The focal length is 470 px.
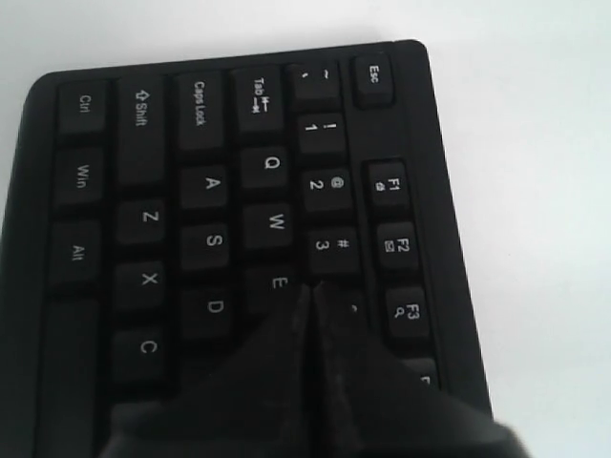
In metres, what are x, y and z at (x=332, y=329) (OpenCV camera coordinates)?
(0.005, 0.023, 0.090)

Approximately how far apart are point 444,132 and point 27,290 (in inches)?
5.76

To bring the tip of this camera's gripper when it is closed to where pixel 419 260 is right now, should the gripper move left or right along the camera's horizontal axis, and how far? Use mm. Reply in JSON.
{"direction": "right", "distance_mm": 32}

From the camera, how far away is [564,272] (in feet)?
0.523

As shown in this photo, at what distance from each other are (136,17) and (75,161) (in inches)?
2.77

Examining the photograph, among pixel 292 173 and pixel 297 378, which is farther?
pixel 292 173

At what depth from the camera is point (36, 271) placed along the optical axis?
0.143m

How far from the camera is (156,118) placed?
0.152m

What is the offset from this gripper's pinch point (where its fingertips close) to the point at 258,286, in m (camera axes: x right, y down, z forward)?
(-0.015, -0.011, 0.017)

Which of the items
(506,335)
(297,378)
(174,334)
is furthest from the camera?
(506,335)

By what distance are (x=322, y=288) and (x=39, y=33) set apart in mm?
156

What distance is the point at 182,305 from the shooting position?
0.135 m

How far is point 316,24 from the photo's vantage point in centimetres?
18.4

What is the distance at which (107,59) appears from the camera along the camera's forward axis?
18.1 cm

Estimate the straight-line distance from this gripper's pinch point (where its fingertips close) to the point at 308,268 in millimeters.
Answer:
24

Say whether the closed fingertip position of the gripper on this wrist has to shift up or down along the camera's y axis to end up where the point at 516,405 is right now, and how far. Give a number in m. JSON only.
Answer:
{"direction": "down", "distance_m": 0.027}

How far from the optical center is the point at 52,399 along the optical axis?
0.429 feet

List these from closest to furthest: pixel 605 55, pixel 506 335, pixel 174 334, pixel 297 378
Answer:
pixel 297 378 < pixel 174 334 < pixel 506 335 < pixel 605 55

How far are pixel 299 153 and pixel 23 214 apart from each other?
8.8cm

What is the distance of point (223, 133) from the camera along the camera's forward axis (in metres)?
0.151

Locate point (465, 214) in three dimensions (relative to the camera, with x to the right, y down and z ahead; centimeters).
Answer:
(5.6, 0.1, 16.4)

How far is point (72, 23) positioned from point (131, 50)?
2.7 centimetres

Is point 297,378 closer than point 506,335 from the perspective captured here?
Yes

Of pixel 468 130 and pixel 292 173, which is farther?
pixel 468 130

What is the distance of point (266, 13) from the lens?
0.185 m

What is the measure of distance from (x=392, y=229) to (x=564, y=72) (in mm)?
97

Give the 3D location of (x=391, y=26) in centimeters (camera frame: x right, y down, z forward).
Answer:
(3.4, -7.1, 18.3)
